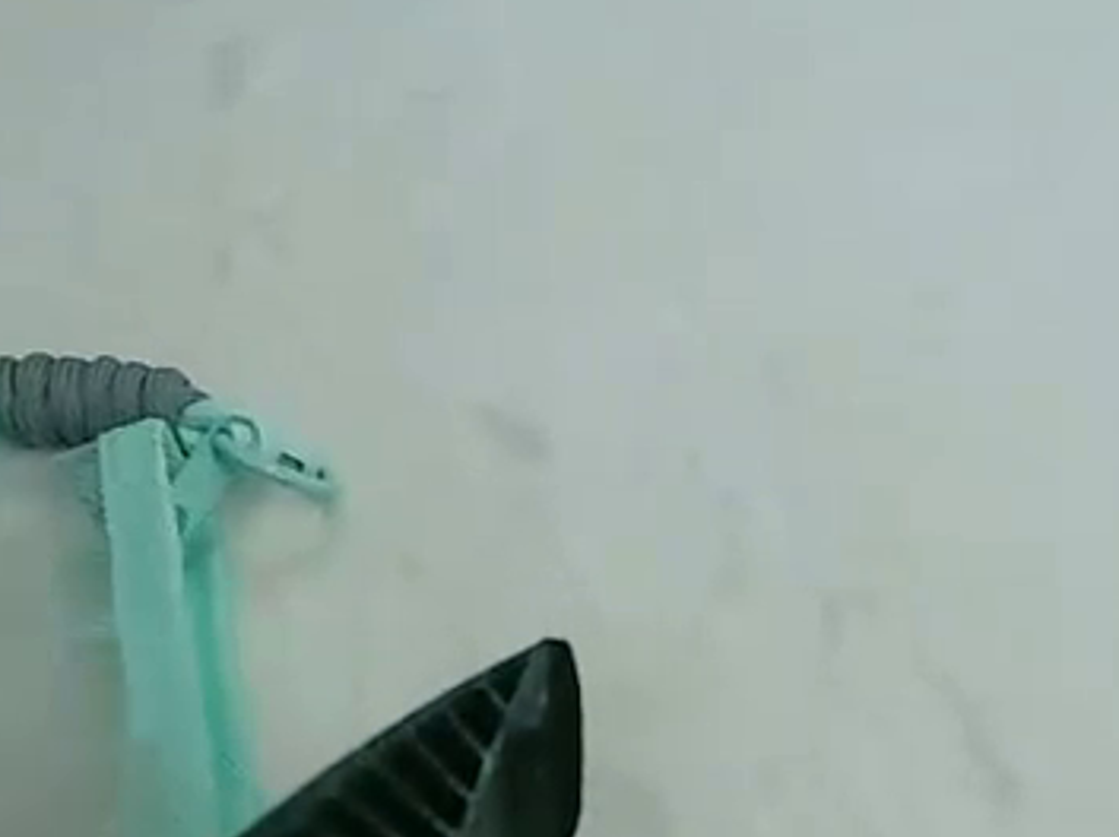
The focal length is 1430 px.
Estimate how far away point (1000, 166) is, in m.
0.27
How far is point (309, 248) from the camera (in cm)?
26.7
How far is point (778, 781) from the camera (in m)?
0.23
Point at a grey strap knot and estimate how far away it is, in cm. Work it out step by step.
Pixel: (90, 391)
Edge pixels: (93, 356), (93, 439)
Span in the image = 439 - 356 = 83 px
Real span: about 1.4 cm
Depth = focal length * real span / span in the image = 1430 * 1.4 / 83 = 24.1 cm
